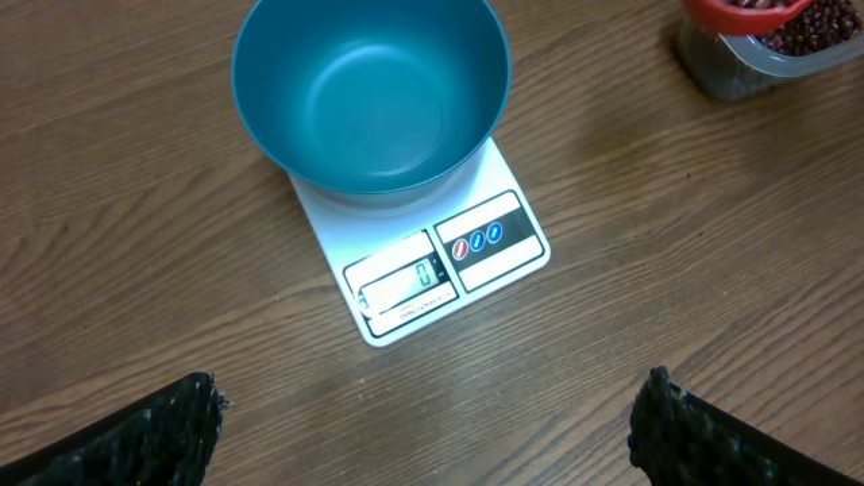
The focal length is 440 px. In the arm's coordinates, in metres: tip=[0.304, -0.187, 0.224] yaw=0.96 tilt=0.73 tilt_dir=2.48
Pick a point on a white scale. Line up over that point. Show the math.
White scale: at (446, 270)
Spot straight below the gripper: (417, 376)
Gap right in the picture ≈ 0.020 m
Gap up in the picture ≈ 0.075 m
Picture right, in the arm's axes = (cos(yaw), sin(yaw)) = (cos(0.96), sin(0.96)) = (0.574, 0.819)
Picture up, in the arm's axes = (-sin(yaw), cos(yaw)) = (-0.819, 0.574)
Move = gap right * picture right + gap up * picture up = 0.020 * (0.574, 0.819) + 0.075 * (-0.819, 0.574) = (-0.050, 0.059) m
Goal = tip + move = (0.304, -0.187) + (-0.050, 0.059) = (0.254, -0.128) m
Length of the move = sqrt((-0.050)^2 + 0.059^2) = 0.077 m
Lined up to begin with (within 0.02 m)? 0.077 >= 0.02, so no
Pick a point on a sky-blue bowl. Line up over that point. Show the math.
Sky-blue bowl: at (371, 93)
Spot straight below the gripper: (417, 376)
Gap right in the picture ≈ -0.038 m
Gap up in the picture ≈ 0.201 m
Picture right, in the arm's axes = (cos(yaw), sin(yaw)) = (cos(0.96), sin(0.96)) = (0.574, 0.819)
Picture up, in the arm's axes = (-sin(yaw), cos(yaw)) = (-0.819, 0.574)
Move = gap right * picture right + gap up * picture up = -0.038 * (0.574, 0.819) + 0.201 * (-0.819, 0.574) = (-0.186, 0.084) m
Goal = tip + move = (0.304, -0.187) + (-0.186, 0.084) = (0.118, -0.103) m
Length of the move = sqrt((-0.186)^2 + 0.084^2) = 0.204 m
Lined up to begin with (within 0.02 m)? 0.204 >= 0.02, so no
